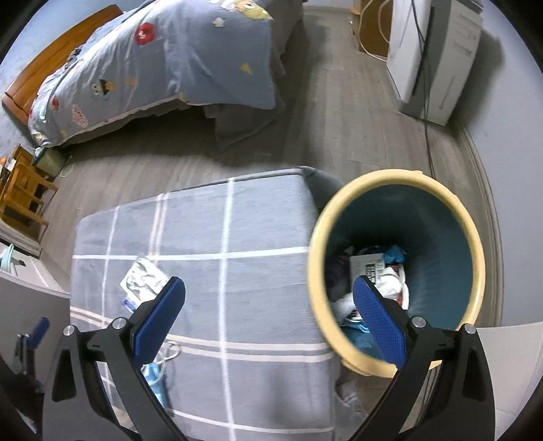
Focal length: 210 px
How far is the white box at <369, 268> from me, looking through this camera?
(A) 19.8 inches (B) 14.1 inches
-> B
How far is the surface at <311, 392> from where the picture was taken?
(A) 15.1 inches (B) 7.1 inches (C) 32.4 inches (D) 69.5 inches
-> B
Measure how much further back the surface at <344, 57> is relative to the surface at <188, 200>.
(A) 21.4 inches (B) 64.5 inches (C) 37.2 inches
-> A
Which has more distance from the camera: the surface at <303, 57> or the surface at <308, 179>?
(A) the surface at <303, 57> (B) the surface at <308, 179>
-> A
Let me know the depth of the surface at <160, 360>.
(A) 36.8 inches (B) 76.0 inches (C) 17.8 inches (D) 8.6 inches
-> D
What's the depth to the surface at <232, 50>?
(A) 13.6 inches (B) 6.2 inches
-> A
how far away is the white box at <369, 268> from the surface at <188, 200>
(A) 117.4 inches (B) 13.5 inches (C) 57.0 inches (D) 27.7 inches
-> B
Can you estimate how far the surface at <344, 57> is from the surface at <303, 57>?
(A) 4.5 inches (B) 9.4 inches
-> B
